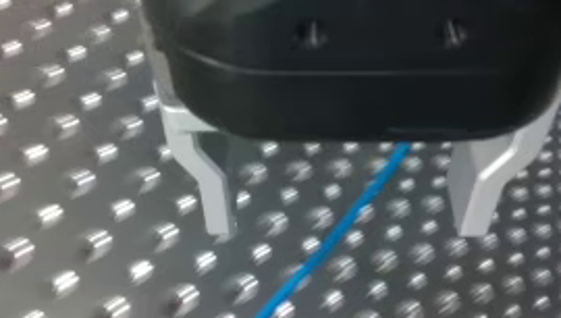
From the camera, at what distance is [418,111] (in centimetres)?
8.8

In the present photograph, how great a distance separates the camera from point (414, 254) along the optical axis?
23.0 centimetres

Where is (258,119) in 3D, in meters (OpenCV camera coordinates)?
(-0.003, -0.006, 0.090)

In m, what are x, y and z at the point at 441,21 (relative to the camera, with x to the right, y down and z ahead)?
(0.019, -0.016, 0.076)

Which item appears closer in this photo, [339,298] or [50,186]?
[50,186]

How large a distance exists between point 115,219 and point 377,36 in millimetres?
122

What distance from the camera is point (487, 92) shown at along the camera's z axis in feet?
0.277

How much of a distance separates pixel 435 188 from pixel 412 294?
58mm

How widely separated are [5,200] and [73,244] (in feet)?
0.068

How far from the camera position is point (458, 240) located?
0.817 feet

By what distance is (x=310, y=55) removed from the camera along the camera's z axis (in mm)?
80

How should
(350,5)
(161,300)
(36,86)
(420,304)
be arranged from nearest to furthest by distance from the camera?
(350,5) < (161,300) < (36,86) < (420,304)

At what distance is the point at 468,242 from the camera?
251 millimetres

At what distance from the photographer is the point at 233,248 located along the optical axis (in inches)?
7.59

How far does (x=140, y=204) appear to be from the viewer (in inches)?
7.34

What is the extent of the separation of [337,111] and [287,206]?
128 millimetres

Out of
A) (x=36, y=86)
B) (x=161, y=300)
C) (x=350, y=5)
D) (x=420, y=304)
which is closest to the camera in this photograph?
(x=350, y=5)

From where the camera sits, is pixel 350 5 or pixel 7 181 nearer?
pixel 350 5

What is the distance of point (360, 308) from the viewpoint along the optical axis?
20.2 centimetres

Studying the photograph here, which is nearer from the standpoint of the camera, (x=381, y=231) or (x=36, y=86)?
(x=36, y=86)

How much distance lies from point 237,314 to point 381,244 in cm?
6.8

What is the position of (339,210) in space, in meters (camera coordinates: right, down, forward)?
(0.021, 0.019, 0.225)
